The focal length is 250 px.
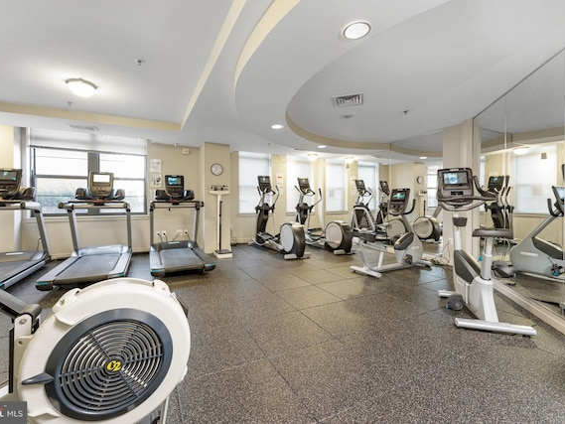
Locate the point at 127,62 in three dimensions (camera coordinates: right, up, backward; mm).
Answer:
(-1686, 1629, -2698)

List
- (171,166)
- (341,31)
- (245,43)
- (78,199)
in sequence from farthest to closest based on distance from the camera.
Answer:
1. (171,166)
2. (78,199)
3. (245,43)
4. (341,31)

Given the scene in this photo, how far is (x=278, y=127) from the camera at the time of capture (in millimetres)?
4261

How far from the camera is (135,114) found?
4229 mm

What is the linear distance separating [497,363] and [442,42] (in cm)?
265

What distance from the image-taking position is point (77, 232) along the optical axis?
15.8ft

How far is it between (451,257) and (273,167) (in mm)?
4795

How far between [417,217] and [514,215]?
2619mm

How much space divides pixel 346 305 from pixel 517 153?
2922 mm

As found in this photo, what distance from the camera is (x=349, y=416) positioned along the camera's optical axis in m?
1.43

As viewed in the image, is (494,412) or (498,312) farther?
(498,312)

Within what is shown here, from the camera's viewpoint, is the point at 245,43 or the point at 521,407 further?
the point at 245,43

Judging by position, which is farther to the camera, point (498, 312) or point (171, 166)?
point (171, 166)

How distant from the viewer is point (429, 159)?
20.6ft

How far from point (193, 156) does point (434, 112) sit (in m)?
4.99

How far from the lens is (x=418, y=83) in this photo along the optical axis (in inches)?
120

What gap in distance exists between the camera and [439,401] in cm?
154

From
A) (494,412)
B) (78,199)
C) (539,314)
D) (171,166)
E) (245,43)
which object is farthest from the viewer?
(171,166)

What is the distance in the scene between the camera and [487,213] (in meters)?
3.82

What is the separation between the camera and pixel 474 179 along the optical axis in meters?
2.89

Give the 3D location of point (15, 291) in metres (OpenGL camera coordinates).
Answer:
(-3.51, -1.04, -3.22)

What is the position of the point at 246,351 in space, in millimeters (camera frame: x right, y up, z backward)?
(-292, -1119, -2030)

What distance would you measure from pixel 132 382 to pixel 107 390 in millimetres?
82
